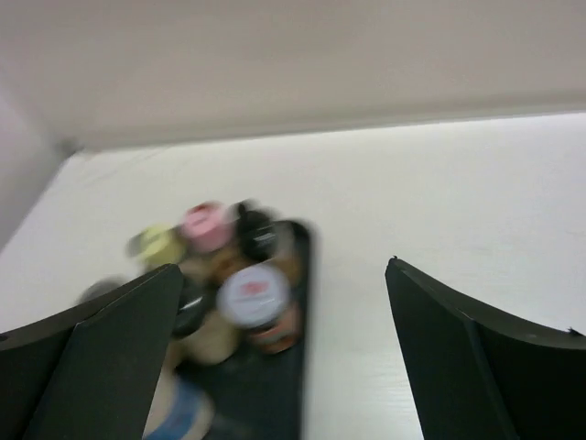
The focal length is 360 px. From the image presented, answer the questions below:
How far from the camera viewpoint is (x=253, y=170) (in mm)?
600

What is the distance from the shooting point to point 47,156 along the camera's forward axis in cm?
73.3

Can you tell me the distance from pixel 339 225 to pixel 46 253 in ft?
1.58

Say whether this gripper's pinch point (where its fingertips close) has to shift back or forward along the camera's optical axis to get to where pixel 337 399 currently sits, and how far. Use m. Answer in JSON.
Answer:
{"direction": "forward", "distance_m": 0.218}

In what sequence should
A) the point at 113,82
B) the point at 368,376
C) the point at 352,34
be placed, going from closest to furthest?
the point at 368,376 → the point at 352,34 → the point at 113,82

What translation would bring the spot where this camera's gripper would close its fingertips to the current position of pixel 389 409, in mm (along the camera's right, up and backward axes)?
(98, -164, -203)

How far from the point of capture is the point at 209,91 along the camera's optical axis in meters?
0.64

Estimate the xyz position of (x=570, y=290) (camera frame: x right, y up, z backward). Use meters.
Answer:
(0.297, -0.072, -0.382)

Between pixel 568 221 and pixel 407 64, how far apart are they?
0.986 feet

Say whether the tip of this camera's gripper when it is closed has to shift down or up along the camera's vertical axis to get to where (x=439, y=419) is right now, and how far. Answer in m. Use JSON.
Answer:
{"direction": "down", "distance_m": 0.034}

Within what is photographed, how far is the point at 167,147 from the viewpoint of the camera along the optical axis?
692 millimetres

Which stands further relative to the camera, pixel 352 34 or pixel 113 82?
pixel 113 82

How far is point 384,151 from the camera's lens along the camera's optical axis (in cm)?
56.3

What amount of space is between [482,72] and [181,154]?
1.684 ft

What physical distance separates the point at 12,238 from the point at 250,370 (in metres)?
0.52

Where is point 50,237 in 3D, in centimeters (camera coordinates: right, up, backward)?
(-41.6, -2.5, -60.9)

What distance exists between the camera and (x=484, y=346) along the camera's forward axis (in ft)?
0.24

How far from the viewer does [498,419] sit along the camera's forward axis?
0.07m

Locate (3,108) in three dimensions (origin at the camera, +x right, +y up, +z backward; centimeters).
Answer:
(-53.0, 20.8, -64.7)

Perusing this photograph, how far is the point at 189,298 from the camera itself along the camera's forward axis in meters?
0.33

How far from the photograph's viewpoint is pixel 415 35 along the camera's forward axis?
49.3cm

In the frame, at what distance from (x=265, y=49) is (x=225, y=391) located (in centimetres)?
48.2

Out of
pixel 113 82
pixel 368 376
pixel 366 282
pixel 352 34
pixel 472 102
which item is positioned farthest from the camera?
pixel 113 82

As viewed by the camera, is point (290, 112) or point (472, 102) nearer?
point (472, 102)

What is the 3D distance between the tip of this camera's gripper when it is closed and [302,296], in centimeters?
30.5

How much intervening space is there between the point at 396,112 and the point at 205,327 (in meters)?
0.46

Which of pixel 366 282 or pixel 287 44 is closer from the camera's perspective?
pixel 366 282
